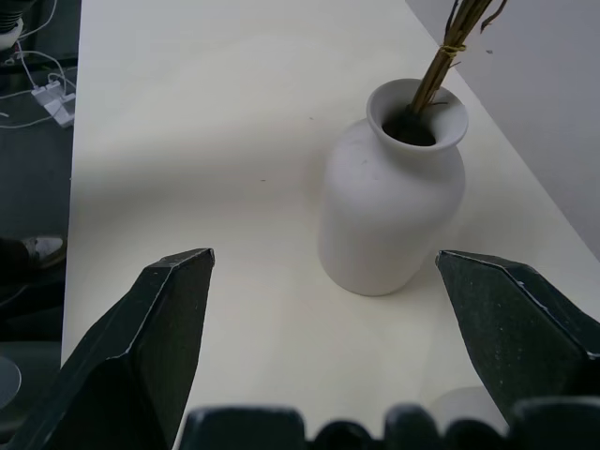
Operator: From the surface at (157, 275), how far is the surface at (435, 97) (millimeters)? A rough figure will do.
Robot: 166
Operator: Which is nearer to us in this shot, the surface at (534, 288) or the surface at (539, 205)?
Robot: surface at (534, 288)
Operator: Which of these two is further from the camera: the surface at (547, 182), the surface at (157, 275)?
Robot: surface at (547, 182)
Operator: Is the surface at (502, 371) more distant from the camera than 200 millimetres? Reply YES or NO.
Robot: NO
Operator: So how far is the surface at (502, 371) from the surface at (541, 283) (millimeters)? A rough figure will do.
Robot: 20
